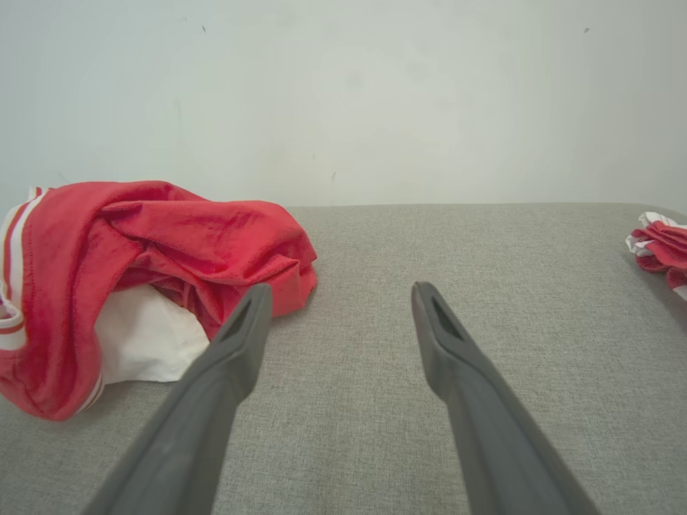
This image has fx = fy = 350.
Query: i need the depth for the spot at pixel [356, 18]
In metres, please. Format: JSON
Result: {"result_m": 0.541}
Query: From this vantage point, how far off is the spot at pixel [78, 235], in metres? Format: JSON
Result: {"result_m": 0.203}
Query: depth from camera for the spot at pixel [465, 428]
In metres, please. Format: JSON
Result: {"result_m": 0.066}
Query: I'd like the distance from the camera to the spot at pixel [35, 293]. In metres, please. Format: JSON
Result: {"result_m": 0.195}
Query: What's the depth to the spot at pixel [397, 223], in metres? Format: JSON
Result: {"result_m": 0.408}
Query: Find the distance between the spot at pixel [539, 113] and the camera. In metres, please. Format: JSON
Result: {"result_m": 0.548}
